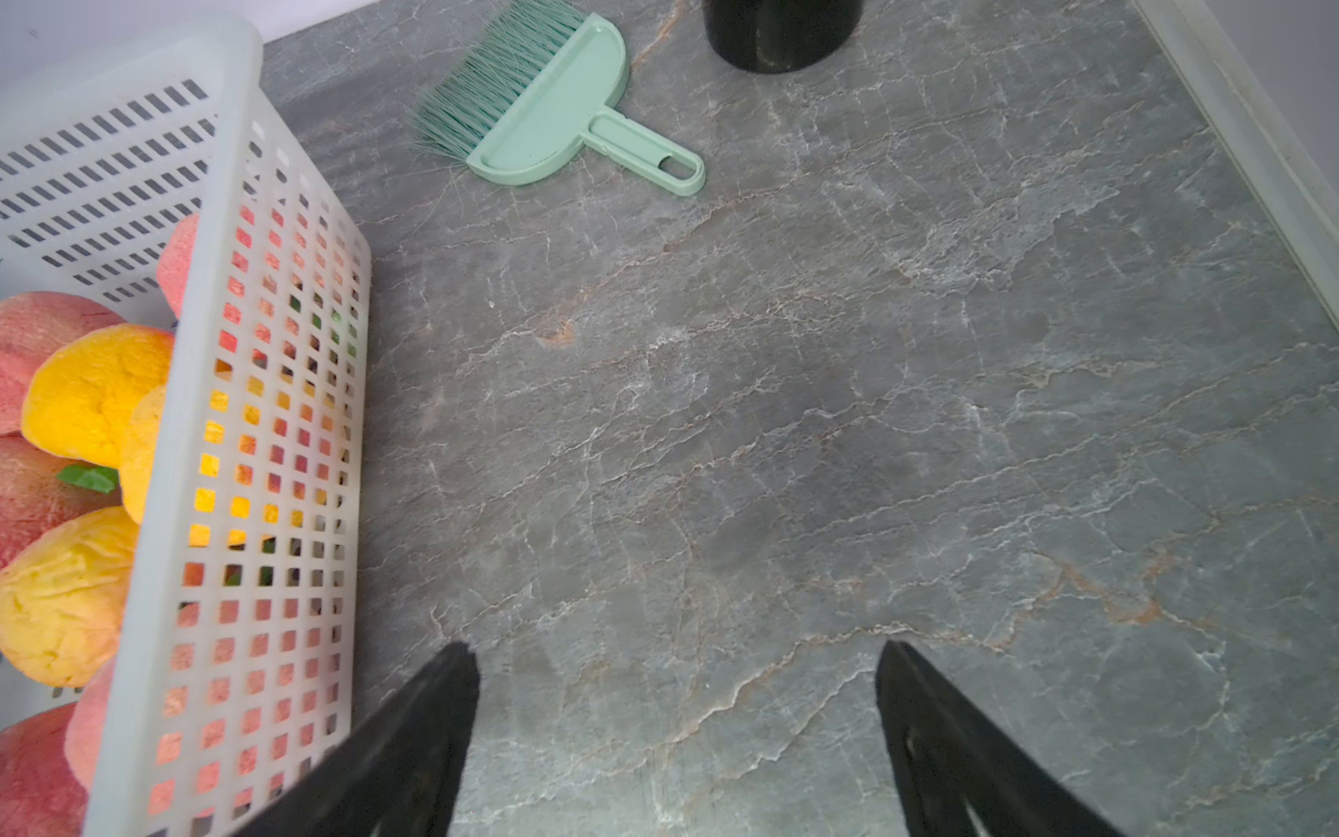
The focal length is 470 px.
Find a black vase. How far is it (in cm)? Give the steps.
Pixel: (769, 36)
Edge pixels: (708, 36), (848, 36)
Apparent span = 848 - 708 = 140 px
Physical span ≈ 7.7 cm
Distance from the camera = focal length * physical span / apparent span = 470 * 7.7 / 140 = 25.9 cm
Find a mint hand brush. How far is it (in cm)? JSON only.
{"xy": [527, 100], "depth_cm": 28.4}
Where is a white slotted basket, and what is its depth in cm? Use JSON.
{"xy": [146, 134], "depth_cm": 22.9}
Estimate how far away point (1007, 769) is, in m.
0.062
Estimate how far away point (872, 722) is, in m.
0.168
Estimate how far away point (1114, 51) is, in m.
0.226
